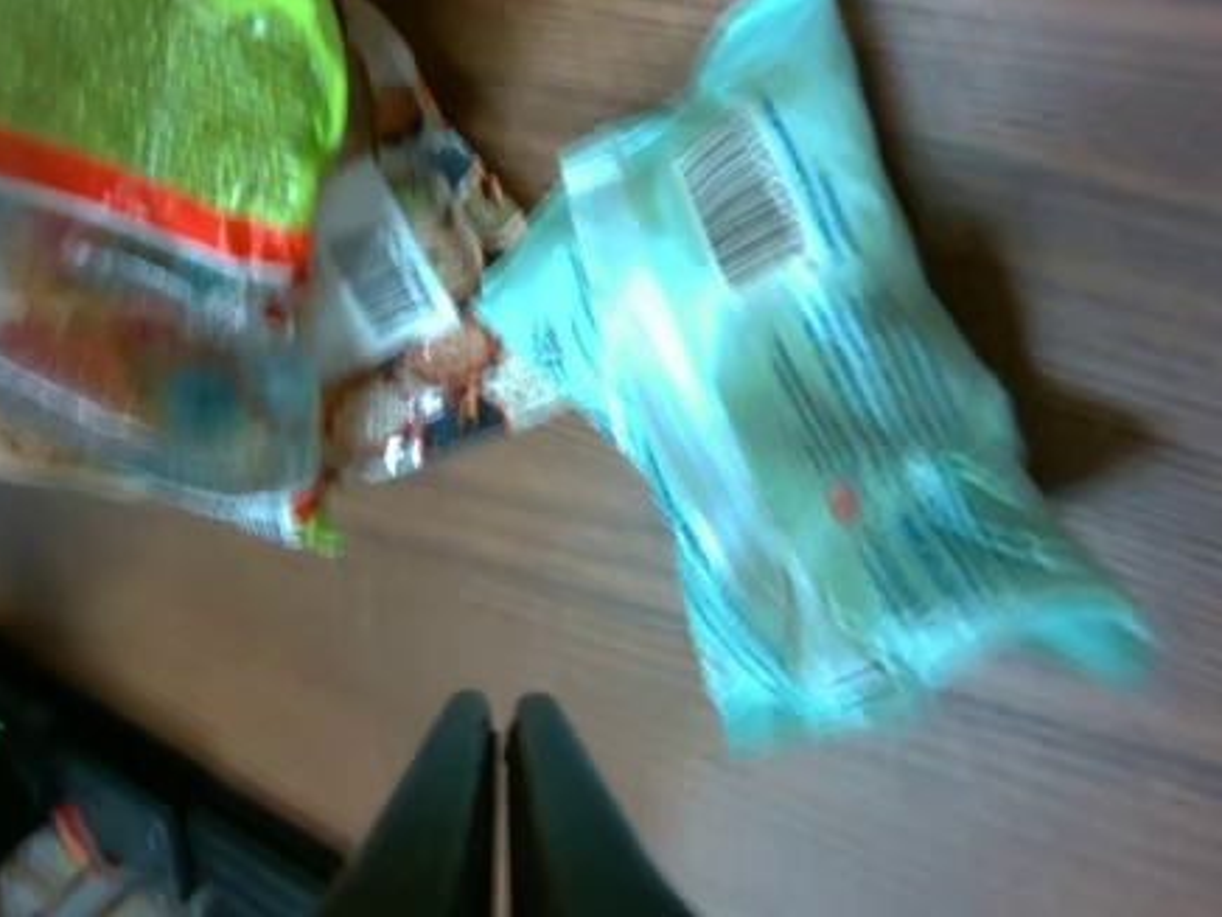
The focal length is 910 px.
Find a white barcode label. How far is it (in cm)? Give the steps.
Location: (738, 186)
Opposite edges: (709, 135), (776, 268)
Apparent span = sqrt((776 - 709)**2 + (268 - 135)**2) = 149 px
Real span ~ 2.3 cm
Depth = focal length * real span / apparent span = 910 * 2.3 / 149 = 14.0 cm
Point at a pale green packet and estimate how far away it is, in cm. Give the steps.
Location: (713, 298)
Opposite edges: (640, 118), (923, 694)
Apparent span = sqrt((923 - 640)**2 + (694 - 118)**2) = 642 px
Real span ~ 10.9 cm
Depth = focal length * real span / apparent span = 910 * 10.9 / 642 = 15.5 cm
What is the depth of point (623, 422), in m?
0.156
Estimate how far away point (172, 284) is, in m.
0.161
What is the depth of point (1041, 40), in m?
0.140
